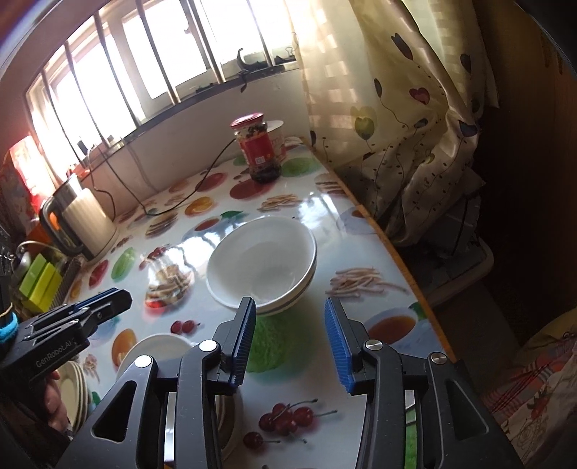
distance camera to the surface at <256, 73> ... 46 cm
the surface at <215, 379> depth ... 6 cm
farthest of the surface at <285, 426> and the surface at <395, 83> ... the surface at <395, 83>
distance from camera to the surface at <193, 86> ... 48 cm
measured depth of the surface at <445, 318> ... 48 cm
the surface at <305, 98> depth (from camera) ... 45 cm
